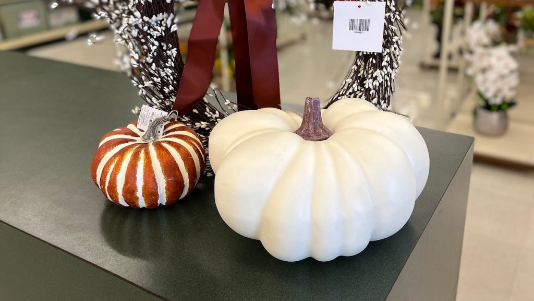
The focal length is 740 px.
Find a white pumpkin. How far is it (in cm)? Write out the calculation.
Location: (317, 177)
Opposite edges: (215, 182), (426, 174)
Apparent size = √((426 - 215)² + (182 - 174)²) = 211 px
Real size ≈ 25.7 cm
Distance from the camera = focal length × real size / apparent size = 740 × 25.7 / 211 = 90.1 cm
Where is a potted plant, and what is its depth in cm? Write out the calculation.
Location: (494, 88)
Opposite edges: (491, 134), (496, 46)
Apparent size = √((496 - 491)² + (134 - 46)²) = 88 px
Real size ≈ 32.4 cm
Distance from the camera = focal length × real size / apparent size = 740 × 32.4 / 88 = 272.5 cm
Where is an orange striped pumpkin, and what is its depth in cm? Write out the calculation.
Location: (148, 165)
Opposite edges: (90, 173), (205, 159)
Apparent size = √((205 - 90)² + (173 - 159)²) = 116 px
Real size ≈ 15.8 cm
Distance from the camera = focal length × real size / apparent size = 740 × 15.8 / 116 = 100.8 cm
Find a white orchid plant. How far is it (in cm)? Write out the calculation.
Location: (492, 66)
Opposite edges: (480, 22), (504, 110)
Apparent size = √((504 - 480)² + (110 - 22)²) = 91 px
Real size ≈ 33.6 cm
Distance from the camera = focal length × real size / apparent size = 740 × 33.6 / 91 = 273.2 cm
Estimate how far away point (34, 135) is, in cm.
132.2
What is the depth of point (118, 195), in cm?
101.0
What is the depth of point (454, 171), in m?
1.116
